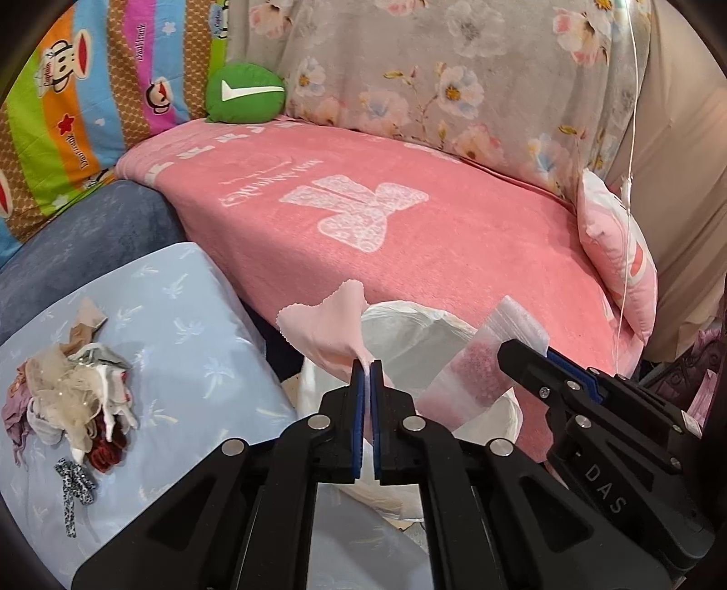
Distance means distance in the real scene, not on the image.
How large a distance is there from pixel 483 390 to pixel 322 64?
1.127 metres

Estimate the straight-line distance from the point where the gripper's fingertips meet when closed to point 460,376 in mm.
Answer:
63

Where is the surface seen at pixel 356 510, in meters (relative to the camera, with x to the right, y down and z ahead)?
(-0.013, 0.200, 0.205)

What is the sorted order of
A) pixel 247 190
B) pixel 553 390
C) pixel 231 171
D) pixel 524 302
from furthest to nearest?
pixel 231 171 > pixel 247 190 > pixel 524 302 > pixel 553 390

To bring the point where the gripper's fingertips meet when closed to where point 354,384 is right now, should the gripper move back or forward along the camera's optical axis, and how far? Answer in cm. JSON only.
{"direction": "back", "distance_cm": 2.6}

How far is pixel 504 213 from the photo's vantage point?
0.591 meters

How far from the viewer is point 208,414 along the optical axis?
0.243 m

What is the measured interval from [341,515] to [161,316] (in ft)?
1.106

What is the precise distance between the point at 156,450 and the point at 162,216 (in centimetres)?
63.8

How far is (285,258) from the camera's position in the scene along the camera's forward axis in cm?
42.7

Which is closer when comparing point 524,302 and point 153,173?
point 524,302

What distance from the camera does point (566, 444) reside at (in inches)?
2.76

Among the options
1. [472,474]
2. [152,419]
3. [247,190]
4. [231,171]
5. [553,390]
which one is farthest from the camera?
[231,171]

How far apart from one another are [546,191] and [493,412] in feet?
2.542

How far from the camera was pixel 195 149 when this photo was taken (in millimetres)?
643

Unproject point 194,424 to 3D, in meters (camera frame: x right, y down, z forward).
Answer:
(-0.186, 0.135, 0.231)

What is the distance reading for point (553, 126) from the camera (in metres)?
0.589

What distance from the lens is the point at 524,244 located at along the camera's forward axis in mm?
505

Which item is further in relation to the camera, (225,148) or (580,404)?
(225,148)

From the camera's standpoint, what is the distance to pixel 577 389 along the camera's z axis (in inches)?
3.53

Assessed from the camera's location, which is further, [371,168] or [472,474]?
[371,168]

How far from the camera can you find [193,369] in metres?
0.275

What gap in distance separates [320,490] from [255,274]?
0.398 metres

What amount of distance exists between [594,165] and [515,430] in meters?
0.831

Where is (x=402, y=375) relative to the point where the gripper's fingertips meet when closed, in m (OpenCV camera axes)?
(0.056, 0.100, 0.334)

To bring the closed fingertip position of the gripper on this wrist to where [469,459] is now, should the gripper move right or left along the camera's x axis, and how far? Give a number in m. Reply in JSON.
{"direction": "right", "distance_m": 0.030}

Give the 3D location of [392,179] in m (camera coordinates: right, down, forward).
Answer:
(0.052, -0.274, 0.611)
